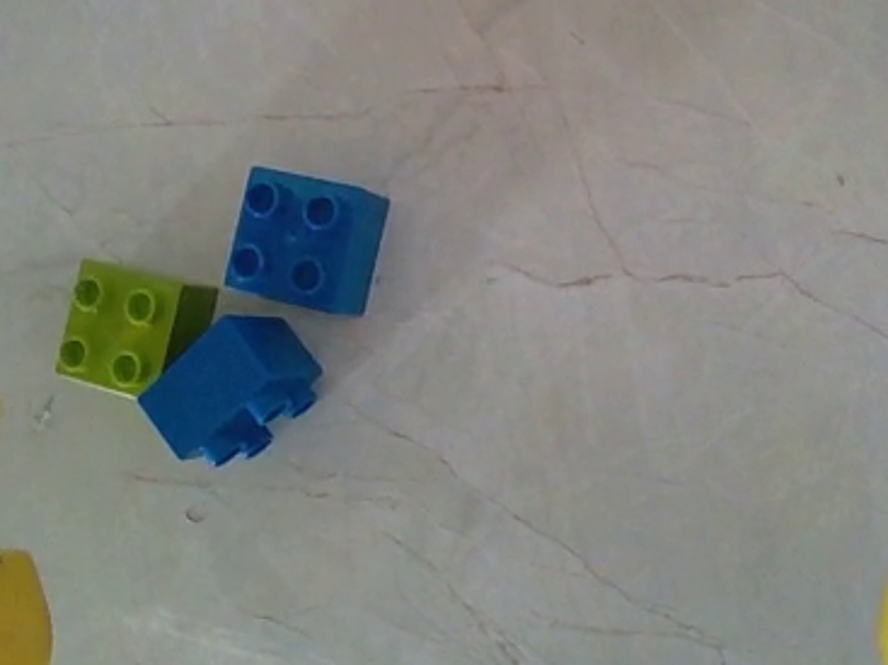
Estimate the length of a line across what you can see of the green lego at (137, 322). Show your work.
Actual size ~ 3.1 cm
Edge pixels: (120, 393), (150, 274)
Size in pixels = sqrt((150 - 120)**2 + (393 - 274)**2) = 123 px
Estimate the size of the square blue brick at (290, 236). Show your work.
Actual size ~ 3.6 cm
Edge pixels: (237, 224), (376, 257)
Size in pixels = sqrt((376 - 237)**2 + (257 - 224)**2) = 143 px
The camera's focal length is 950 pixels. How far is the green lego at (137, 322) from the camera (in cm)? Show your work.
Depth = focal length * actual size / size in pixels = 950 * 3.1 / 123 = 23.9 cm
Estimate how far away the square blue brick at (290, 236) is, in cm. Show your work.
Depth = focal length * actual size / size in pixels = 950 * 3.6 / 143 = 23.9 cm
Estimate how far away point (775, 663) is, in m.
0.212
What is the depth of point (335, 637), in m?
0.241
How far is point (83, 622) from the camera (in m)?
0.261
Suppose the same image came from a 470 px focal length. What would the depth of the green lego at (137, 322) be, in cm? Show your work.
Depth = focal length * actual size / size in pixels = 470 * 3.1 / 123 = 11.8 cm
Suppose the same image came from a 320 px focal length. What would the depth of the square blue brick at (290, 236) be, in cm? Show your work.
Depth = focal length * actual size / size in pixels = 320 * 3.6 / 143 = 8.1 cm
